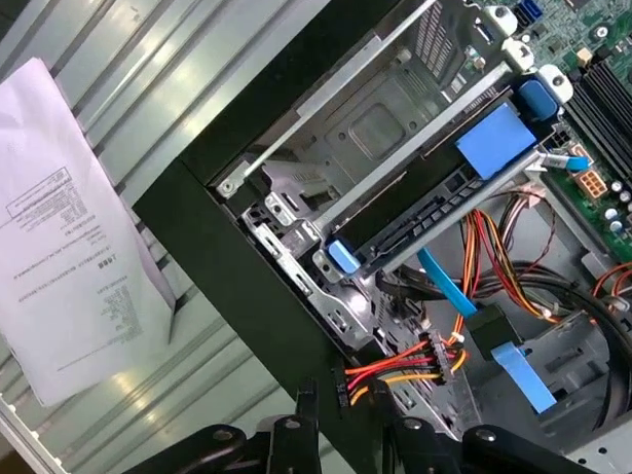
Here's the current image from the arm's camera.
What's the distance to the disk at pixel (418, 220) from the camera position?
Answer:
Looks like 0.188 metres.
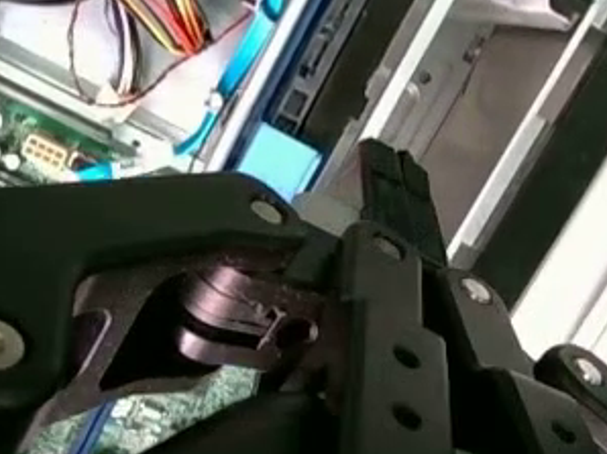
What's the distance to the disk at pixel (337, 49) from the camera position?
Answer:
Looks like 0.248 metres.
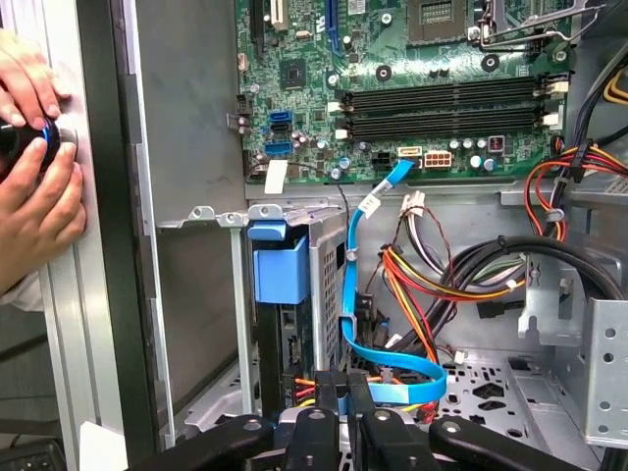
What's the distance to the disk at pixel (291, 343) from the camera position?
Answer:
Looks like 0.196 metres.
